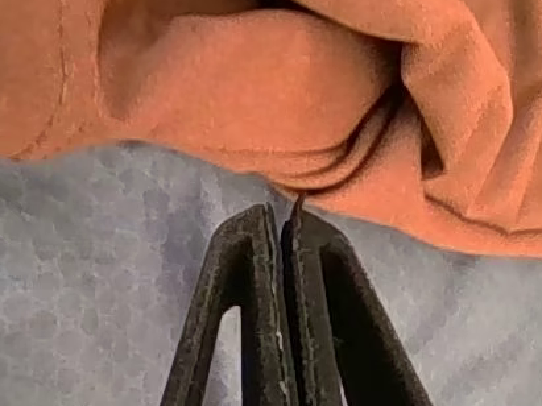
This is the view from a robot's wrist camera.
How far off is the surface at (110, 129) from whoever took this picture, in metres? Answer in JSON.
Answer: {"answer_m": 0.159}
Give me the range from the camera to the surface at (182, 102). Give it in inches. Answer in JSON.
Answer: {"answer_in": 6.8}
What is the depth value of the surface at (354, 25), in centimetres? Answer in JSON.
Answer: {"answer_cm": 19.7}
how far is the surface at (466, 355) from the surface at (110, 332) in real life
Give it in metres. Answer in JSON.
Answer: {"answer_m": 0.164}
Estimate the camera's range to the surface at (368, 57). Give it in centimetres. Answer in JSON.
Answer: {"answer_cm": 21.1}
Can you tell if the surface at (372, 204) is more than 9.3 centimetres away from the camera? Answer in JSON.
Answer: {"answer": true}
